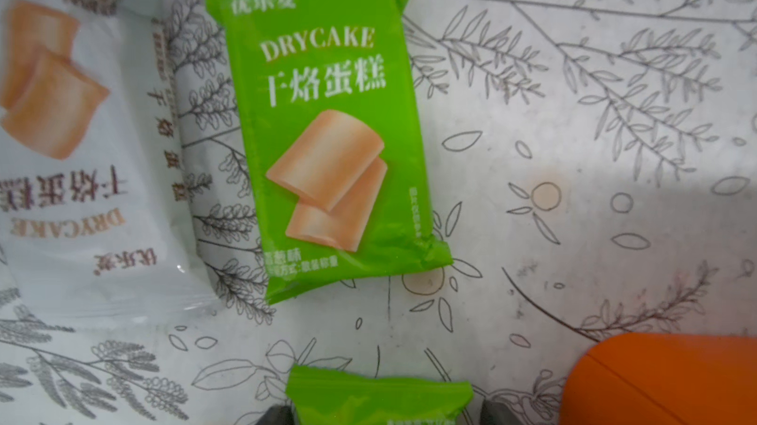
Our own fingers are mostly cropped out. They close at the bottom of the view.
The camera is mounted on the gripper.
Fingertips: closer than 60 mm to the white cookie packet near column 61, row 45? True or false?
false
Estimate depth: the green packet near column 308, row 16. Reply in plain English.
It's roughly 76 mm from the lens.
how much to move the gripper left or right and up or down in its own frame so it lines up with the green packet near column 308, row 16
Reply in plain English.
You'd move 17 mm left and 98 mm up.
